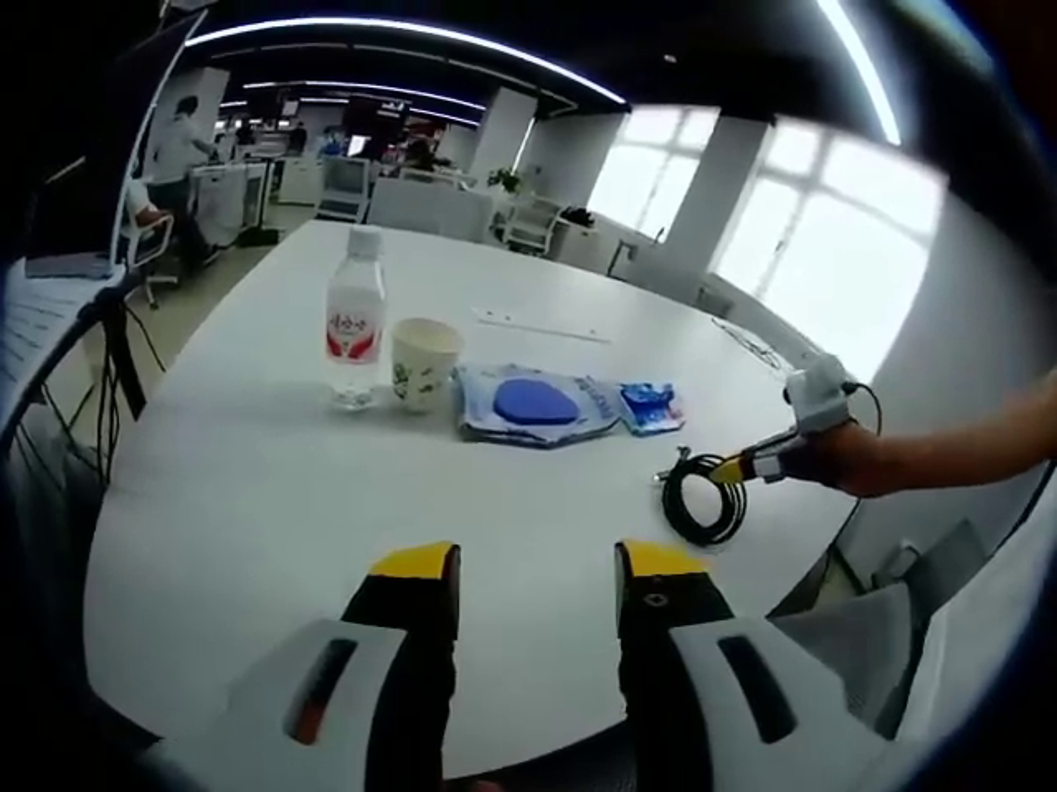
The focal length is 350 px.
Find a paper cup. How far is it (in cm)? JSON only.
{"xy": [426, 347], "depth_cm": 30.3}
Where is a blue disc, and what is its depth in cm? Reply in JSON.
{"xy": [530, 403], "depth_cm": 41.0}
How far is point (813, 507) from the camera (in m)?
0.47
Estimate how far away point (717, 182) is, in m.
2.45
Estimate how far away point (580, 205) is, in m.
4.42
